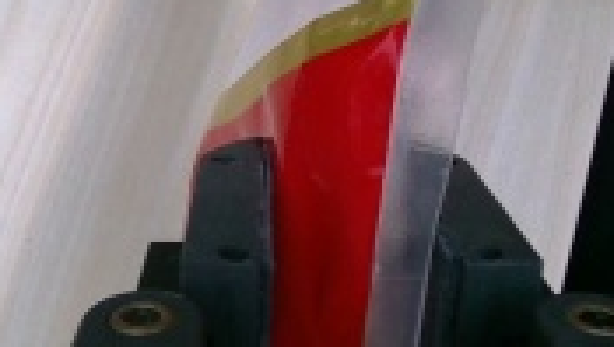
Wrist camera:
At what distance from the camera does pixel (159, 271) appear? 9.4 centimeters.
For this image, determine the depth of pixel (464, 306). 8.4 centimeters.
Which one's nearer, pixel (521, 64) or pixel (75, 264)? Pixel (75, 264).
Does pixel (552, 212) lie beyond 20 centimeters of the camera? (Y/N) Y.
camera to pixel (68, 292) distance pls 29.0 centimeters.
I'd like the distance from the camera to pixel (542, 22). 34.4 centimeters.
